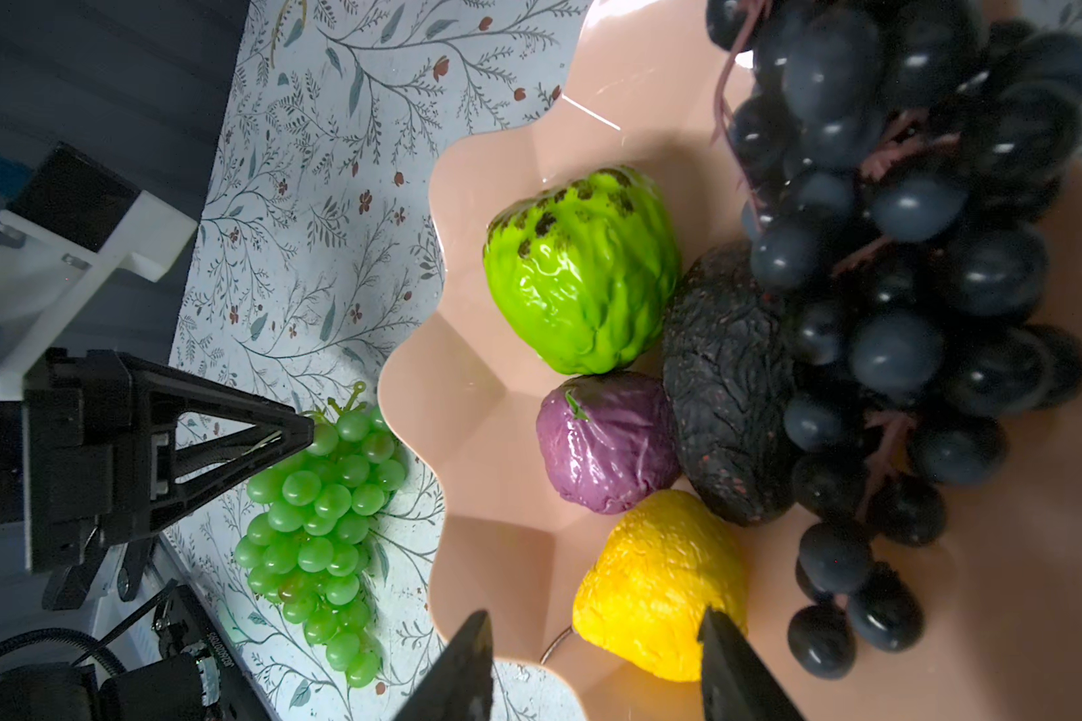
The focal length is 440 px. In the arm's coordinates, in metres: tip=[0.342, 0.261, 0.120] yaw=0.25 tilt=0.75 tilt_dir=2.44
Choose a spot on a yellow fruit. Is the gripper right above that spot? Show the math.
Yellow fruit: pixel (654, 581)
Spot straight below the gripper: (668, 589)
Offset right in the picture ≈ -0.005 m
Offset up in the picture ≈ 0.002 m
Picture right, in the arm's axes = (cos(yaw), sin(yaw)) = (cos(0.25), sin(0.25)) = (0.969, 0.247)
Picture up, in the arm's axes = (-sin(yaw), cos(yaw)) = (-0.247, 0.969)
Move = offset right · picture right + offset up · picture up = -0.005 · (0.969, 0.247) + 0.002 · (-0.247, 0.969) = (-0.005, 0.001) m
Target = tip + move = (0.342, 0.261) + (-0.005, 0.001) = (0.337, 0.262) m
Distance to move = √((-0.005)² + 0.001²) = 0.005 m
Lined up (within 0.02 m)? 0.005 < 0.02, so yes
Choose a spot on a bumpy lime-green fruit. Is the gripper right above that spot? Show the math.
Bumpy lime-green fruit: pixel (582, 274)
Spot straight below the gripper: (668, 589)
Offset right in the picture ≈ -0.025 m
Offset up in the picture ≈ 0.090 m
Picture right, in the arm's axes = (cos(yaw), sin(yaw)) = (cos(0.25), sin(0.25)) = (0.969, 0.247)
Picture up, in the arm's axes = (-sin(yaw), cos(yaw)) = (-0.247, 0.969)
Move = offset right · picture right + offset up · picture up = -0.025 · (0.969, 0.247) + 0.090 · (-0.247, 0.969) = (-0.046, 0.081) m
Target = tip + move = (0.342, 0.261) + (-0.046, 0.081) = (0.296, 0.342) m
Distance to move = √((-0.046)² + 0.081²) = 0.093 m
Lined up (within 0.02 m)? 0.093 ≥ 0.02, so no
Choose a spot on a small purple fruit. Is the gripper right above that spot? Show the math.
Small purple fruit: pixel (605, 444)
Spot straight below the gripper: (668, 589)
Offset right in the picture ≈ -0.026 m
Offset up in the picture ≈ 0.040 m
Picture right, in the arm's axes = (cos(yaw), sin(yaw)) = (cos(0.25), sin(0.25)) = (0.969, 0.247)
Picture up, in the arm's axes = (-sin(yaw), cos(yaw)) = (-0.247, 0.969)
Move = offset right · picture right + offset up · picture up = -0.026 · (0.969, 0.247) + 0.040 · (-0.247, 0.969) = (-0.035, 0.032) m
Target = tip + move = (0.342, 0.261) + (-0.035, 0.032) = (0.307, 0.293) m
Distance to move = √((-0.035)² + 0.032²) = 0.047 m
Lined up (within 0.02 m)? 0.047 ≥ 0.02, so no
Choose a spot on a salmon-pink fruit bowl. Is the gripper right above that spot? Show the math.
Salmon-pink fruit bowl: pixel (484, 382)
Spot straight below the gripper: (668, 589)
Offset right in the picture ≈ -0.101 m
Offset up in the picture ≈ 0.066 m
Picture right, in the arm's axes = (cos(yaw), sin(yaw)) = (cos(0.25), sin(0.25)) = (0.969, 0.247)
Picture up, in the arm's axes = (-sin(yaw), cos(yaw)) = (-0.247, 0.969)
Move = offset right · picture right + offset up · picture up = -0.101 · (0.969, 0.247) + 0.066 · (-0.247, 0.969) = (-0.114, 0.039) m
Target = tip + move = (0.342, 0.261) + (-0.114, 0.039) = (0.228, 0.300) m
Distance to move = √((-0.114)² + 0.039²) = 0.120 m
Lined up (within 0.02 m)? 0.120 ≥ 0.02, so no
